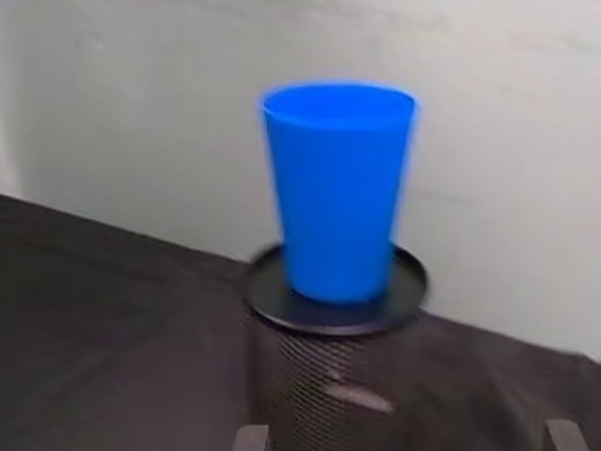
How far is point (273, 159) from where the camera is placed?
267 millimetres

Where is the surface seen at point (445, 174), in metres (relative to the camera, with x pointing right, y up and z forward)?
(0.160, 0.056, 0.729)

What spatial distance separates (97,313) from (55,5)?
1.984 ft

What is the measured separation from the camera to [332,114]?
29.6 centimetres

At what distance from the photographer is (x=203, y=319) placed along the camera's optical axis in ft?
1.452

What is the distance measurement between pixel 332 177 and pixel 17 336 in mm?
273

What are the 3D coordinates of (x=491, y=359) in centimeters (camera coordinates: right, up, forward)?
(11.5, -8.1, 39.5)

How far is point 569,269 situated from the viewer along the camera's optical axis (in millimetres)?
703

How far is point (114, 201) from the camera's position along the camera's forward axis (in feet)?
3.311

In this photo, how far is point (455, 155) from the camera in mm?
715

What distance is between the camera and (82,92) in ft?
3.118

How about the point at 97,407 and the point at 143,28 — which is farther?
the point at 143,28

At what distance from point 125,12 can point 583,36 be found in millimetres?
551

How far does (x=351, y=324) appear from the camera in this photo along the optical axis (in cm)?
26.6

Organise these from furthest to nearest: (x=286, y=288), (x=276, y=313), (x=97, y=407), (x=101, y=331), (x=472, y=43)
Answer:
(x=472, y=43) → (x=101, y=331) → (x=97, y=407) → (x=286, y=288) → (x=276, y=313)

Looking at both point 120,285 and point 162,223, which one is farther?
point 162,223

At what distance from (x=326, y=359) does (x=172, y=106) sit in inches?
26.37

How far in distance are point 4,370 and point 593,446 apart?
328 millimetres

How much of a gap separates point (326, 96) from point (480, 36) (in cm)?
41.6

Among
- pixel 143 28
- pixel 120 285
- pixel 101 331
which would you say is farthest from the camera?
pixel 143 28

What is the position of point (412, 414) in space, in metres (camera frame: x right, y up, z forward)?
(0.053, -0.089, 0.311)

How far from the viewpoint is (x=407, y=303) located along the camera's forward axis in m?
0.279

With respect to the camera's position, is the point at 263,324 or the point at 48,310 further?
the point at 48,310
